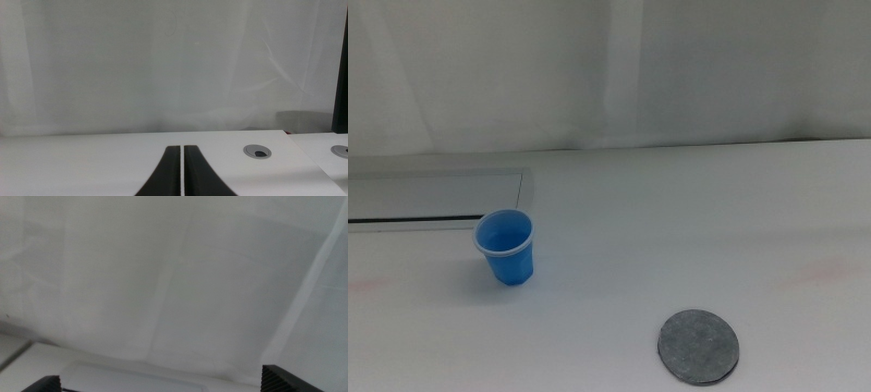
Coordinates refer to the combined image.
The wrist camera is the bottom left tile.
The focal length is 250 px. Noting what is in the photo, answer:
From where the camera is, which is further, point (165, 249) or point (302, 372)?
point (302, 372)

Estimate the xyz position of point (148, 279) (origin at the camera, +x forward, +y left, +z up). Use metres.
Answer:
(0.514, 0.053, 0.032)

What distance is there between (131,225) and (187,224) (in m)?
0.105

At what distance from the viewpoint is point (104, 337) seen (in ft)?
1.893

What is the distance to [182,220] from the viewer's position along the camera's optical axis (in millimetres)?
462

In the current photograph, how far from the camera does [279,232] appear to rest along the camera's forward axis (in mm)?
471

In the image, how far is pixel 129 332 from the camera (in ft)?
1.867

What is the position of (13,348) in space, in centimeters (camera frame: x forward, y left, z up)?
(55.5, 36.2, -12.3)

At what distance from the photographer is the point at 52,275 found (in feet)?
1.717

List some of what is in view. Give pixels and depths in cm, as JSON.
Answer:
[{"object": "white curtain", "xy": [174, 278], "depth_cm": 51.5}]

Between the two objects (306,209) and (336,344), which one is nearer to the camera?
(306,209)

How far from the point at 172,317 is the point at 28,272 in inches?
12.66

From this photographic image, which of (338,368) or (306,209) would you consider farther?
(338,368)

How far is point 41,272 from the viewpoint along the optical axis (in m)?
0.523

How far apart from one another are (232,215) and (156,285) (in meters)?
0.201

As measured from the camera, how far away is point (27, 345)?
575 millimetres

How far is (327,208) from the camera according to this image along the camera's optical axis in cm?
45.2

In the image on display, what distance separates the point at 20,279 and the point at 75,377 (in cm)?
24.0
